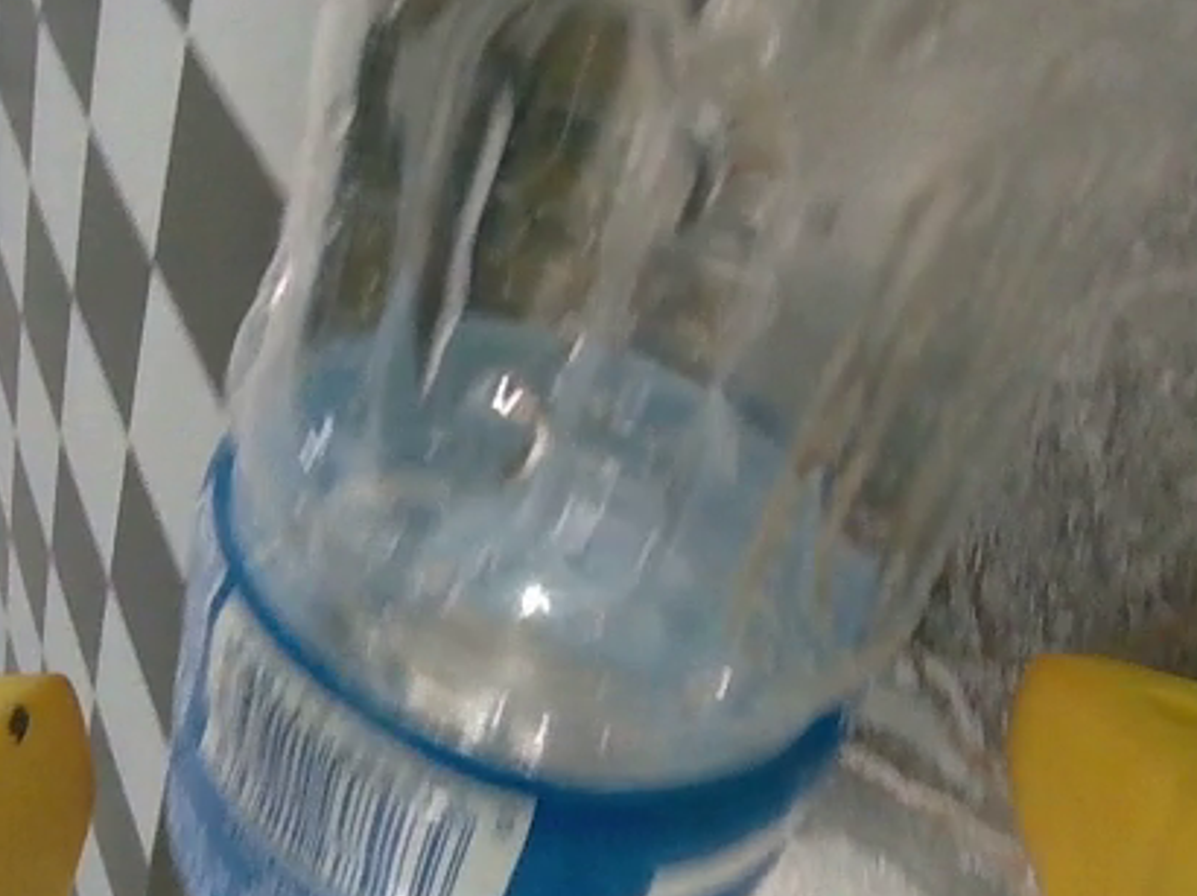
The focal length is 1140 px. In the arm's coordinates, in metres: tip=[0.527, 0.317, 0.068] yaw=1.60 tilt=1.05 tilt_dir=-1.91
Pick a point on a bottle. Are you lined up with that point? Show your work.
Bottle: at (564, 468)
Spot straight below the gripper: (551, 724)
Offset right in the picture ≈ 0.002 m
Offset up in the picture ≈ 0.022 m
Picture right, in the arm's axes = (cos(yaw), sin(yaw)) = (cos(1.60), sin(1.60)) = (-0.029, 1.000)
Picture up, in the arm's axes = (-sin(yaw), cos(yaw)) = (-1.000, -0.029)
Move = offset right × picture right + offset up × picture up = 0.002 × (-0.029, 1.000) + 0.022 × (-1.000, -0.029) = (-0.022, 0.001) m
Target = tip + move = (0.527, 0.317) + (-0.022, 0.001) = (0.505, 0.318) m
Distance to move = √((-0.022)² + 0.001²) = 0.022 m
Lined up (within 0.02 m)? 0.022 ≥ 0.02, so no
